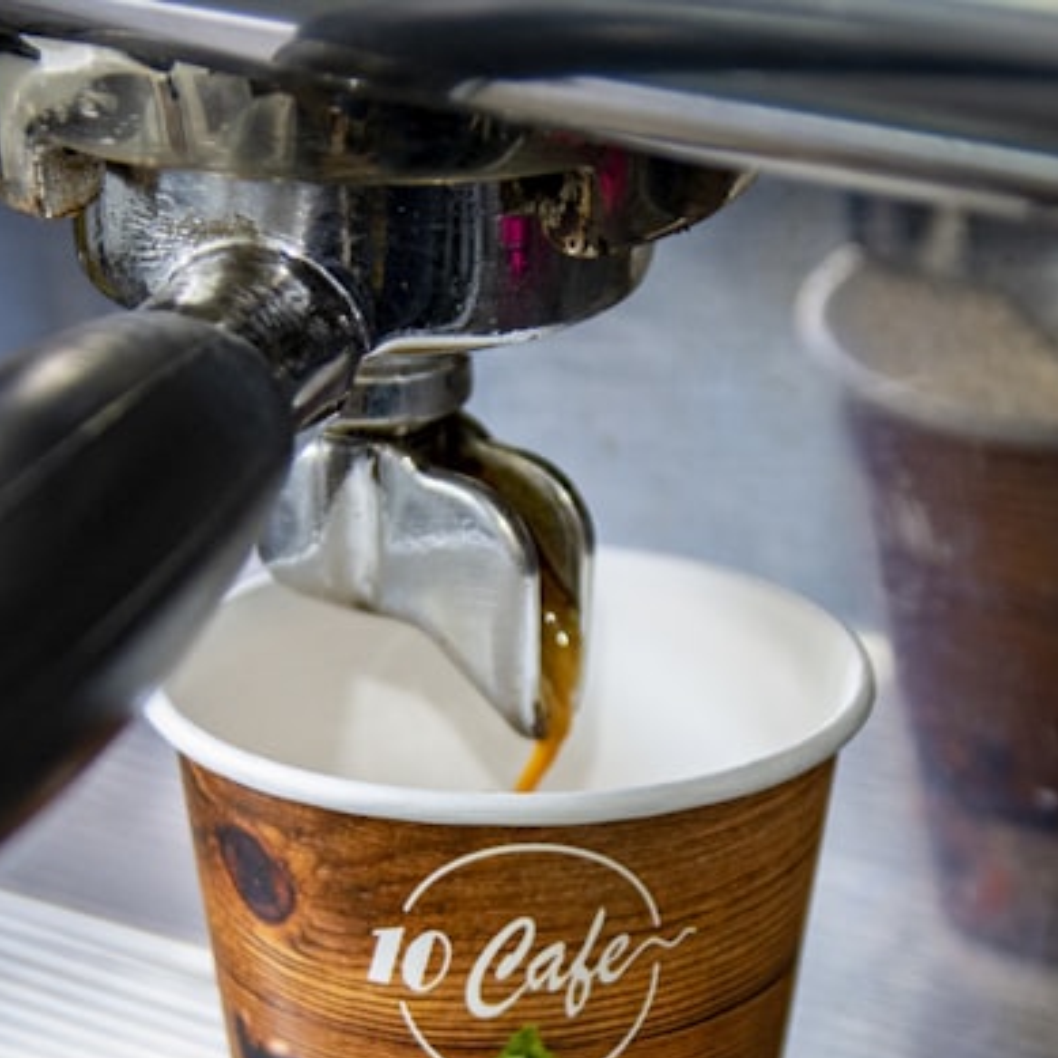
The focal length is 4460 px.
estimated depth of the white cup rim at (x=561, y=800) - 19.4 inches
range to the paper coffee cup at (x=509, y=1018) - 20.0 inches
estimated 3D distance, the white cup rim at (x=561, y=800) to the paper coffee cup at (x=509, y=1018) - 1.1 inches
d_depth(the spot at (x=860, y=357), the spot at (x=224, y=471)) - 7.1 inches
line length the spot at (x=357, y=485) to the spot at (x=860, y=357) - 4.7 inches
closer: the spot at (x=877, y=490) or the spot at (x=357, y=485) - the spot at (x=357, y=485)
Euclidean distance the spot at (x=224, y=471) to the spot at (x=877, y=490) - 7.9 inches
